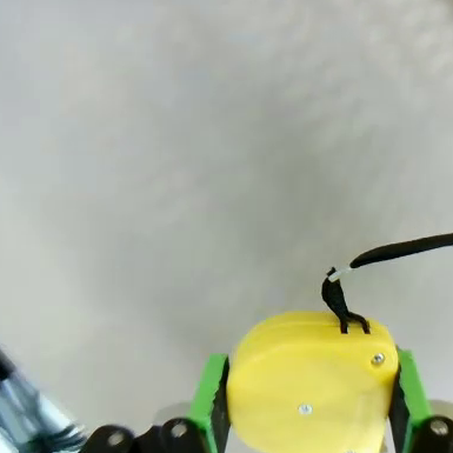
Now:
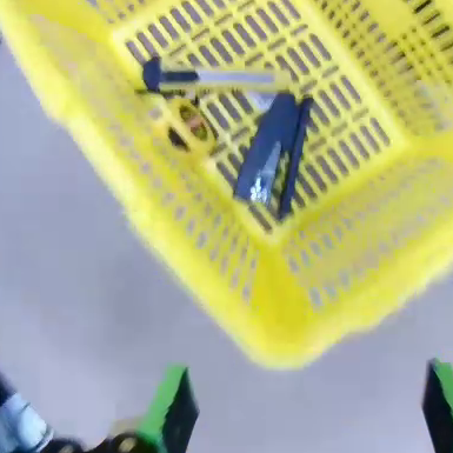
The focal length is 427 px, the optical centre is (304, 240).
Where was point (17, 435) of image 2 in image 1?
[36, 416]
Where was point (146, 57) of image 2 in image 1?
out of view
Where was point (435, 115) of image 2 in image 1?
out of view
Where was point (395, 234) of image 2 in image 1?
out of view
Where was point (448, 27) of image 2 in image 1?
out of view
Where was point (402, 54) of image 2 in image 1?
out of view
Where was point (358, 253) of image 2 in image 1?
out of view
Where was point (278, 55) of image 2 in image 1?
out of view
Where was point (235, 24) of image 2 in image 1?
out of view
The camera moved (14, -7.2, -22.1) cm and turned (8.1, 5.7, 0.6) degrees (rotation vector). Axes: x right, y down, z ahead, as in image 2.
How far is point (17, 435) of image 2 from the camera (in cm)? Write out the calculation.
Match in image 1: (36, 416)
Lens distortion: too large to triangulate
Depth by eye ≈ 56.3 cm
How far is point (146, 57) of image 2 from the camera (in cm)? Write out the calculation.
Match in image 1: out of view, so can't triangulate
Depth by eye ≈ 37.5 cm
